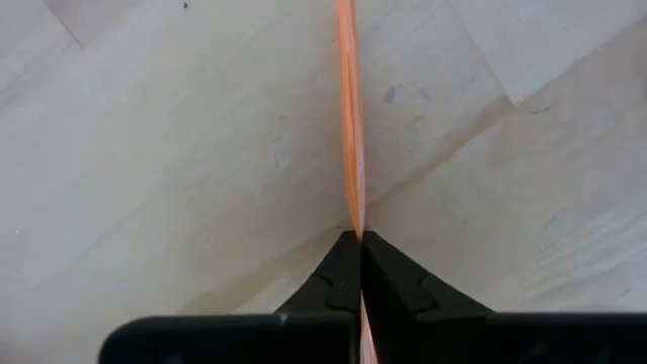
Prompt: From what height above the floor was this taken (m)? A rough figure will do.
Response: 0.09

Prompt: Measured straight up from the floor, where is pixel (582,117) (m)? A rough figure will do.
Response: 0.00

